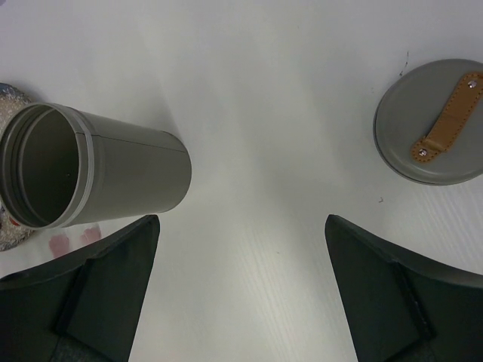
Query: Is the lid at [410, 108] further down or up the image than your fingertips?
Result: up
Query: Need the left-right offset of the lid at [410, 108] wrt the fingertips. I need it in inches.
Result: right: 5.8
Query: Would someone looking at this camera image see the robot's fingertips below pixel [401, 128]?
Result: yes
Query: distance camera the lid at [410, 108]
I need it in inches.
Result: 10.1
